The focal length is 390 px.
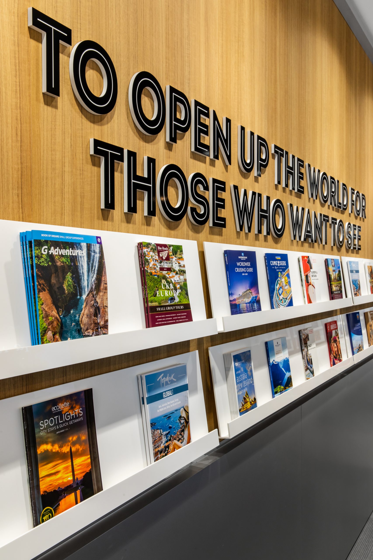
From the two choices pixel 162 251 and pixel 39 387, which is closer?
pixel 39 387

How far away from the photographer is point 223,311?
1.55 metres

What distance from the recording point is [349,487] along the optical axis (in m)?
2.62

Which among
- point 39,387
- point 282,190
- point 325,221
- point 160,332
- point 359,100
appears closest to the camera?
point 39,387

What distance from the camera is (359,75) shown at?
3.19 m

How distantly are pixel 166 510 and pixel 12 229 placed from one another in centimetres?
100

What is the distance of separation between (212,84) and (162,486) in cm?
153

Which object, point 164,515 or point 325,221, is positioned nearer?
point 164,515

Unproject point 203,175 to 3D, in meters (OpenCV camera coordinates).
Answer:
(0.07, -0.41, 1.54)

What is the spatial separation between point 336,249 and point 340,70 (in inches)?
51.1

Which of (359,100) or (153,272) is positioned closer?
(153,272)

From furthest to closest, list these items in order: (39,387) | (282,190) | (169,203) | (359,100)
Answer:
(359,100) → (282,190) → (169,203) → (39,387)

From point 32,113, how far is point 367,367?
113 inches

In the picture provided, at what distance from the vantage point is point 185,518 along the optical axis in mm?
1339

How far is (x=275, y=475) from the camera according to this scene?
187 cm

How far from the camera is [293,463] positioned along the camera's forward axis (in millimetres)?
2020

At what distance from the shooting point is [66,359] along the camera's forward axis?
914 mm

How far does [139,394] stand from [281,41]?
6.48ft

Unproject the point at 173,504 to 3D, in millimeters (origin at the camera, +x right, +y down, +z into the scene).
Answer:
(-43, 746, 1301)

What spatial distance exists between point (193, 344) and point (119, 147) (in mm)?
746

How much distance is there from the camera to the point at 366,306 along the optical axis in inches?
127

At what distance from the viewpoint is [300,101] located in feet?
7.59

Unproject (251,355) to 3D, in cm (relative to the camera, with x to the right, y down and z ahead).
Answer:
(29, 33, 173)
